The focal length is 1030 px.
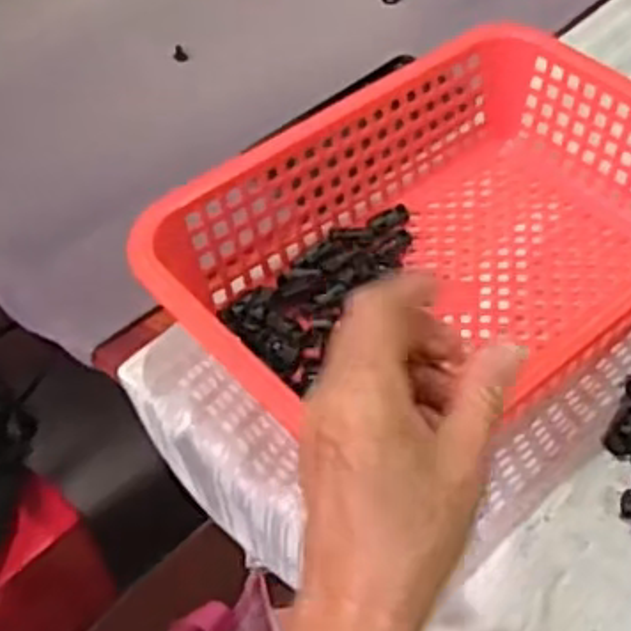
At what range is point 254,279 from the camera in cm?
59.9

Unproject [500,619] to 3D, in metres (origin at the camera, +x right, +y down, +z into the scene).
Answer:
(0.084, 0.136, 0.468)

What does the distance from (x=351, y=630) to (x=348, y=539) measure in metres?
0.028

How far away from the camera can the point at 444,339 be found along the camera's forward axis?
1.326 feet

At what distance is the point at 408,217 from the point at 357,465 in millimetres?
309

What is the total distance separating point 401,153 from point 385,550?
0.337m

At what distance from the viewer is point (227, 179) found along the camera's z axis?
56.6 cm

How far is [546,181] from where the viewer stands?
0.641 meters

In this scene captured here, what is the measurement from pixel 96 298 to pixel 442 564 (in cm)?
36.0

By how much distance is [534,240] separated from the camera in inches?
24.18

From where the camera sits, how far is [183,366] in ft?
1.922

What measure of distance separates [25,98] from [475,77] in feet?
1.030

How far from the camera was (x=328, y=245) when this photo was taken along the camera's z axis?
61.4 cm

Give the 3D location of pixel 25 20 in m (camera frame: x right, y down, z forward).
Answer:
(-0.205, -0.212, 0.753)

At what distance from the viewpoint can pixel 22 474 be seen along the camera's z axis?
0.788 meters

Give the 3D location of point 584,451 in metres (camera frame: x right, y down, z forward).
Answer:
(0.137, 0.069, 0.516)

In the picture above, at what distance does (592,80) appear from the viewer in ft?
1.961
